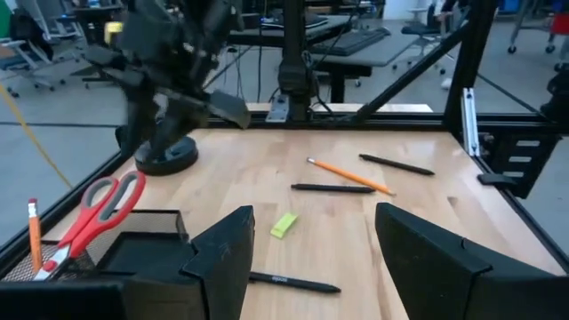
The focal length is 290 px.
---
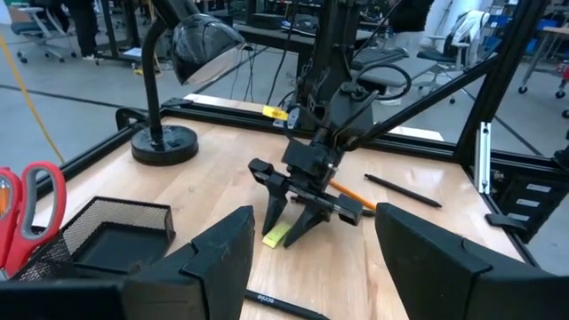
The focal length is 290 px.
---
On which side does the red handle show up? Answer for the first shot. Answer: left
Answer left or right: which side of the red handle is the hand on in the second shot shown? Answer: right
